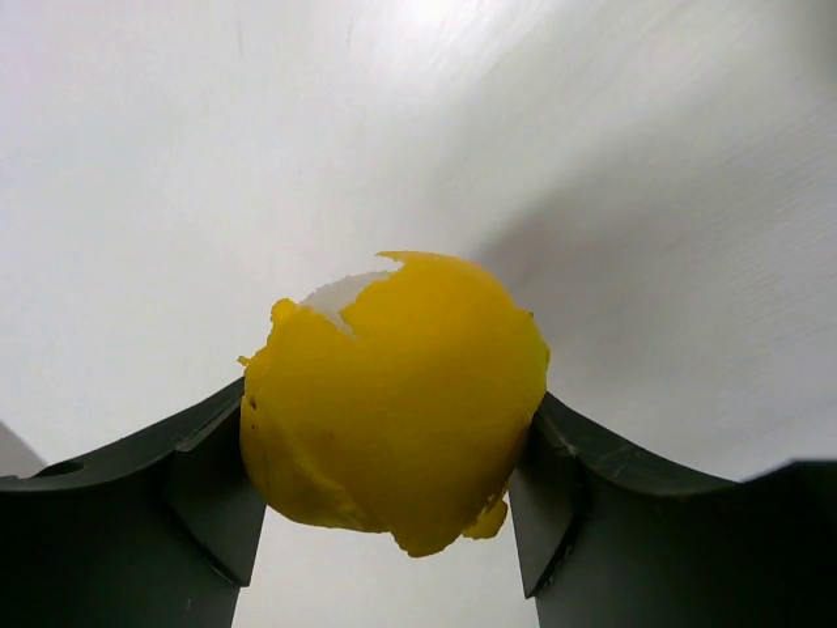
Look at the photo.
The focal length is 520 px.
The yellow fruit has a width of 6 centimeters.
